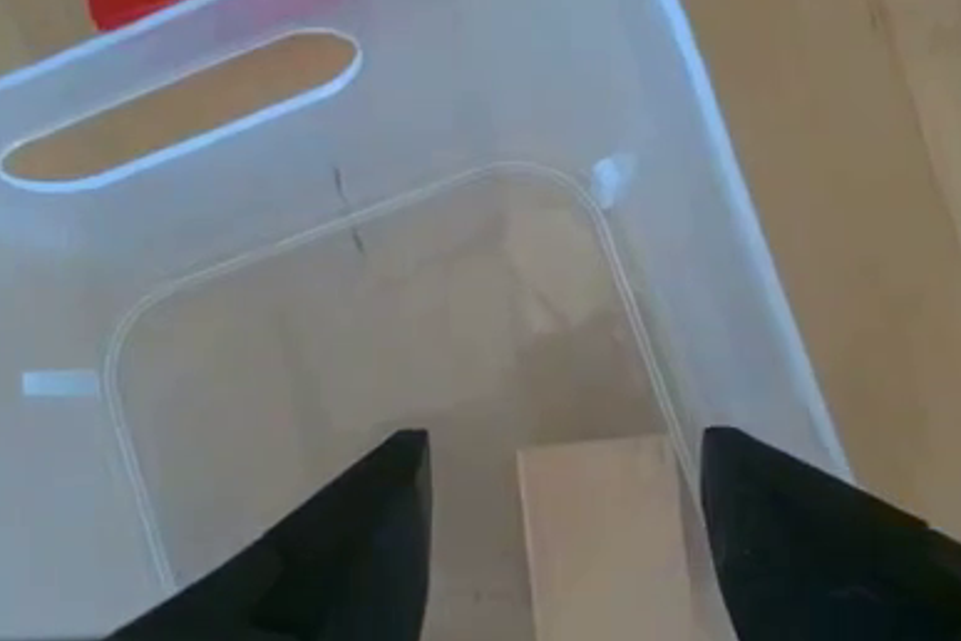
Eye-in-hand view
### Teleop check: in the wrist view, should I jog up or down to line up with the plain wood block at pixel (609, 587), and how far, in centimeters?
4.5 down

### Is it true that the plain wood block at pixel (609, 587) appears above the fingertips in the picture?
no

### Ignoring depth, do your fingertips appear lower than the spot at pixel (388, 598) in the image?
no

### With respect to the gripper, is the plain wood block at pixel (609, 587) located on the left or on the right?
right

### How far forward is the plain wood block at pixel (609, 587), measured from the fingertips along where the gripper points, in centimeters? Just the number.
3.2

